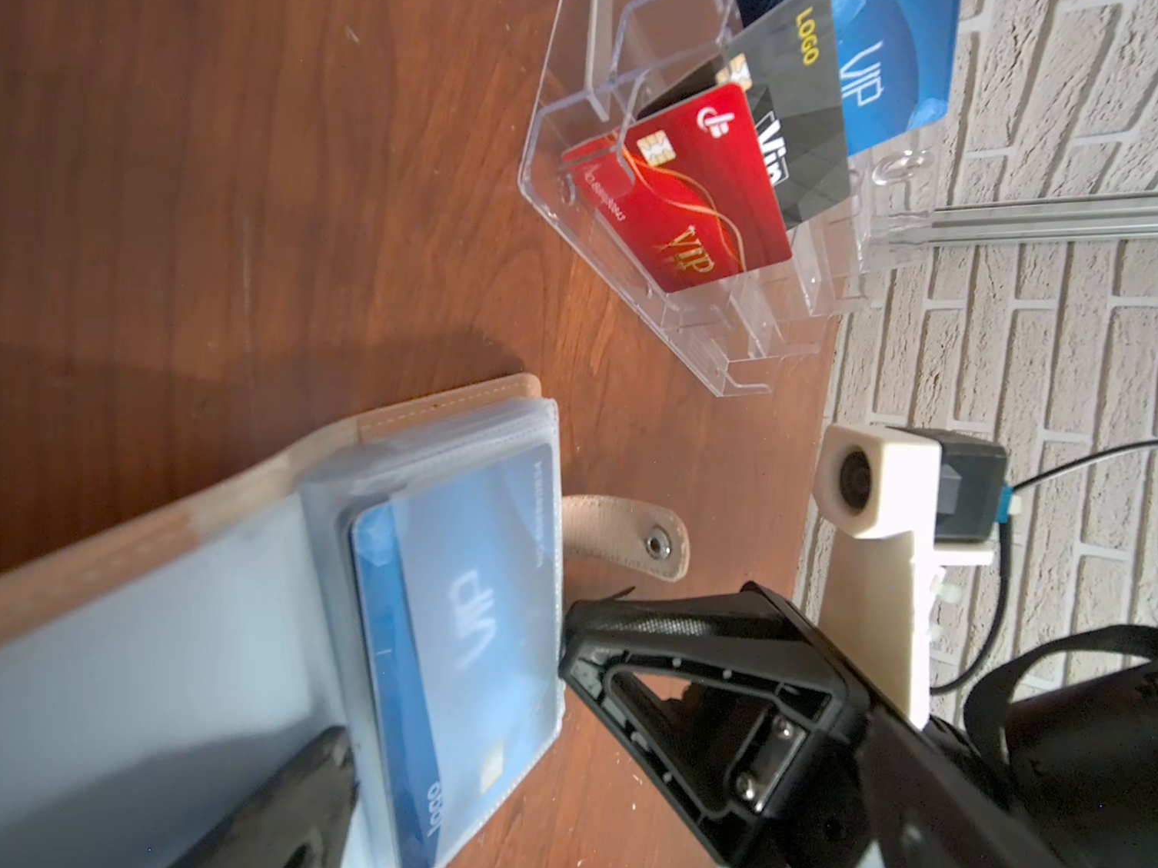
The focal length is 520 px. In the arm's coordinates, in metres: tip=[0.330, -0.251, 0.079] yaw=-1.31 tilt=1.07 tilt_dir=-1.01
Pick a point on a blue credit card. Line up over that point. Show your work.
Blue credit card: pixel (457, 545)
Spot straight below the gripper: (456, 670)
Gap right in the picture ≈ 0.003 m
Gap up in the picture ≈ 0.026 m
Picture right, in the arm's axes = (cos(yaw), sin(yaw)) = (cos(-1.31), sin(-1.31)) = (0.258, -0.966)
Picture up, in the arm's axes = (-sin(yaw), cos(yaw)) = (0.966, 0.258)
Move = gap right × picture right + gap up × picture up = 0.003 × (0.258, -0.966) + 0.026 × (0.966, 0.258) = (0.026, 0.004) m
Goal = tip + move = (0.330, -0.251) + (0.026, 0.004) = (0.356, -0.247) m
Length of the move = √(0.026² + 0.004²) = 0.026 m
Lined up before the move (within 0.02 m)? 0.026 ≥ 0.02, so no
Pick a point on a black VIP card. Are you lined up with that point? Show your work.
Black VIP card: pixel (780, 58)
Spot straight below the gripper: (456, 670)
Gap right in the picture ≈ 0.092 m
Gap up in the picture ≈ 0.138 m
Picture right, in the arm's axes = (cos(yaw), sin(yaw)) = (cos(-1.31), sin(-1.31)) = (0.258, -0.966)
Picture up, in the arm's axes = (-sin(yaw), cos(yaw)) = (0.966, 0.258)
Move = gap right × picture right + gap up × picture up = 0.092 × (0.258, -0.966) + 0.138 × (0.966, 0.258) = (0.157, -0.053) m
Goal = tip + move = (0.330, -0.251) + (0.157, -0.053) = (0.487, -0.304) m
Length of the move = √(0.157² + (-0.053)²) = 0.166 m
Lined up (within 0.02 m)? 0.166 ≥ 0.02, so no
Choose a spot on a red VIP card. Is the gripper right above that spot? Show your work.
Red VIP card: pixel (688, 203)
Spot straight below the gripper: (456, 670)
Gap right in the picture ≈ 0.103 m
Gap up in the picture ≈ 0.108 m
Picture right, in the arm's axes = (cos(yaw), sin(yaw)) = (cos(-1.31), sin(-1.31)) = (0.258, -0.966)
Picture up, in the arm's axes = (-sin(yaw), cos(yaw)) = (0.966, 0.258)
Move = gap right × picture right + gap up × picture up = 0.103 × (0.258, -0.966) + 0.108 × (0.966, 0.258) = (0.131, -0.072) m
Goal = tip + move = (0.330, -0.251) + (0.131, -0.072) = (0.461, -0.323) m
Length of the move = √(0.131² + (-0.072)²) = 0.149 m
Lined up (within 0.02 m)? 0.149 ≥ 0.02, so no
